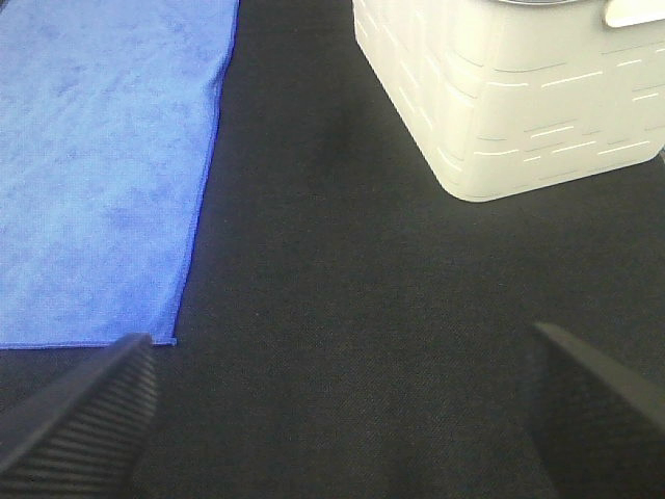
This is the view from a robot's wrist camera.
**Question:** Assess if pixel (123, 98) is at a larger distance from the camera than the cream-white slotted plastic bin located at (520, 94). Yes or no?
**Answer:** yes

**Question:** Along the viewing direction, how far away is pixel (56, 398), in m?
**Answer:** 0.088 m

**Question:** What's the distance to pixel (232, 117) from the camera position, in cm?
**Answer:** 52.3 cm

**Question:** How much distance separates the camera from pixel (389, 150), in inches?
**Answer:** 19.5 in

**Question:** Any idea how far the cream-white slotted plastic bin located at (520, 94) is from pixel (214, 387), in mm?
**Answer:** 283 mm

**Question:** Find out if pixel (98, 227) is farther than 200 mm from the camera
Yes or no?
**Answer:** yes

